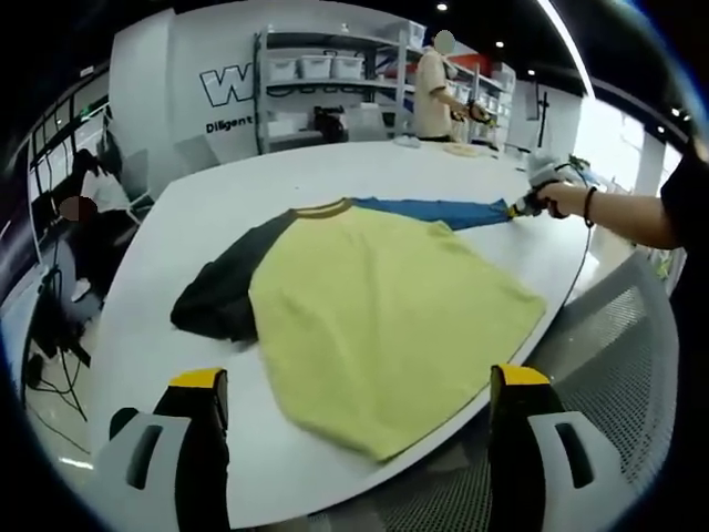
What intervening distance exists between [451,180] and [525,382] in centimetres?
72.4

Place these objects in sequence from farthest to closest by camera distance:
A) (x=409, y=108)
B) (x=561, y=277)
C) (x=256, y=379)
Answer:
(x=409, y=108) > (x=561, y=277) > (x=256, y=379)

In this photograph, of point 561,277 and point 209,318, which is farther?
point 561,277

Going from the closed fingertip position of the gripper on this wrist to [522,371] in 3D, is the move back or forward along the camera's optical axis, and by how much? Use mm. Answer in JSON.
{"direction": "back", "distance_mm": 42}

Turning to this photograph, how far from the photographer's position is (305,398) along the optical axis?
0.586ft

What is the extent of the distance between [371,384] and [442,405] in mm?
68

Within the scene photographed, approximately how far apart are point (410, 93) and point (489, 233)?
10.556ft

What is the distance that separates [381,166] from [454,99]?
97.6cm

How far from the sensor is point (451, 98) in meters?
1.139

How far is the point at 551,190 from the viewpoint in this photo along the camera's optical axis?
0.315 meters

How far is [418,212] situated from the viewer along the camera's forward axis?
46.0 centimetres

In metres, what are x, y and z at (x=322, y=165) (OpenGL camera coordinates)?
(-0.127, 0.344, -0.751)

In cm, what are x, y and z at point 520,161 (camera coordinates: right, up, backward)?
(122.7, 80.0, -136.4)

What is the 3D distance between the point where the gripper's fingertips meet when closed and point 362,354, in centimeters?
10.0

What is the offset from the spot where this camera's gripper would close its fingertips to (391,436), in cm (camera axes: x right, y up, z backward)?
(2.8, -8.7, -2.9)

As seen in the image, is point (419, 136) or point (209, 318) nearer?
point (209, 318)

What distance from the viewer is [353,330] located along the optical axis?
0.239 m

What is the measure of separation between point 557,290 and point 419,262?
0.835 ft

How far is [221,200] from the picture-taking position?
533mm

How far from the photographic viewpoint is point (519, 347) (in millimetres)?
218

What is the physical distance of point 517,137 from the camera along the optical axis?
343.7 cm

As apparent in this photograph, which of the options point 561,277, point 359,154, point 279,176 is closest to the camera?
point 561,277

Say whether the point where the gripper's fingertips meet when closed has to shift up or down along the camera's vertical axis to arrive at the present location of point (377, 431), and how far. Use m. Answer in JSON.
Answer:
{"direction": "down", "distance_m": 0.084}

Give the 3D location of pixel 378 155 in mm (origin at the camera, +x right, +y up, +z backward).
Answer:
(76, 458, -903)

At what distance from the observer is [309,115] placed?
2.334 m

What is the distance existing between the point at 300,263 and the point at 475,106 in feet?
4.781
